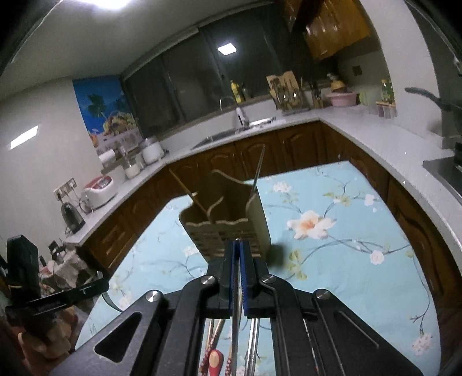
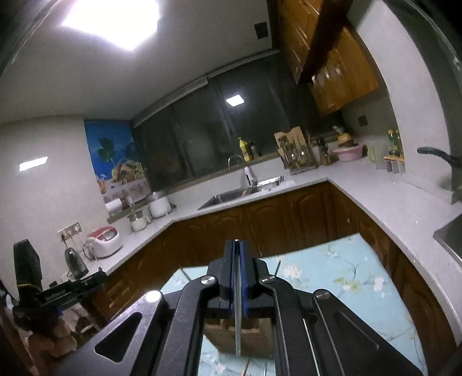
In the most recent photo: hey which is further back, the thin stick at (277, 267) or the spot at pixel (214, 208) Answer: The spot at pixel (214, 208)
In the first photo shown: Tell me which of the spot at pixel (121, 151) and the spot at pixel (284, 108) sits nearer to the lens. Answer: The spot at pixel (284, 108)
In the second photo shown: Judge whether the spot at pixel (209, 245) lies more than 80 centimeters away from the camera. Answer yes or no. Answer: Yes
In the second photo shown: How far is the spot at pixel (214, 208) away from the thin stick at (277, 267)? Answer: 101 centimeters
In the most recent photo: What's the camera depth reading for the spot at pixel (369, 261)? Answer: 38 centimeters
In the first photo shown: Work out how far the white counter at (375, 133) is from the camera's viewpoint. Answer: 55 centimeters
